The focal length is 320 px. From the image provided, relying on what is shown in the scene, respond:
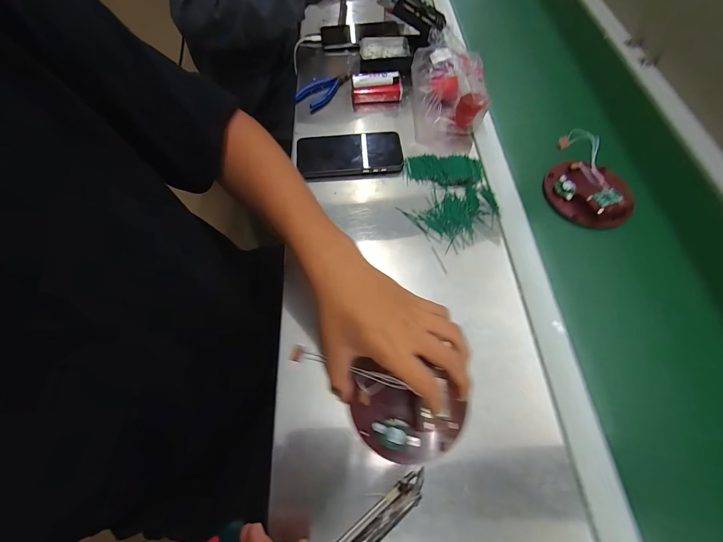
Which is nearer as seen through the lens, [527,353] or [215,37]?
[527,353]

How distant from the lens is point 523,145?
1005mm

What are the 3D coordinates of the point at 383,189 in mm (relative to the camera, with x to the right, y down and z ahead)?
(33, -123, 481)

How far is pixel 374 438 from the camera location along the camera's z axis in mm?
321

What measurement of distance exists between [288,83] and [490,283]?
0.75 metres

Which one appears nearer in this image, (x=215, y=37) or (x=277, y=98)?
(x=215, y=37)

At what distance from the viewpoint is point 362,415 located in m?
0.34

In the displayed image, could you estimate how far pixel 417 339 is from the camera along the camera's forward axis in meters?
0.28

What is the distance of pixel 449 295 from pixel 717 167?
50.7cm

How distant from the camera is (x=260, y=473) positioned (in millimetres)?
489

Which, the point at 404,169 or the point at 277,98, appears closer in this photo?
the point at 404,169

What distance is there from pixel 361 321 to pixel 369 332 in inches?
0.50

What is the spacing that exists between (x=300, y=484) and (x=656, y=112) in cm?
89.4

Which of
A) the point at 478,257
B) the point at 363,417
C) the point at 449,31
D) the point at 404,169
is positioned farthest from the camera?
the point at 449,31

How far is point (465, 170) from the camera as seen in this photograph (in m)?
0.48

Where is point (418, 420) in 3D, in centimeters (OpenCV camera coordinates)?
(5.5, 14.4, 30.5)

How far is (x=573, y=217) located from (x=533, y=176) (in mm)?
632

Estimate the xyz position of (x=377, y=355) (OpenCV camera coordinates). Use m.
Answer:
(0.014, 0.075, 0.280)

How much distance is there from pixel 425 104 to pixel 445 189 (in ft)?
0.49

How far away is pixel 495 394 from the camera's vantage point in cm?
33.7

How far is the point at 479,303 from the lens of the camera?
1.279 ft

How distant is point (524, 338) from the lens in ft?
1.18

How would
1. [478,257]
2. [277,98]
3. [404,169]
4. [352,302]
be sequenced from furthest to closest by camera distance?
[277,98], [404,169], [478,257], [352,302]
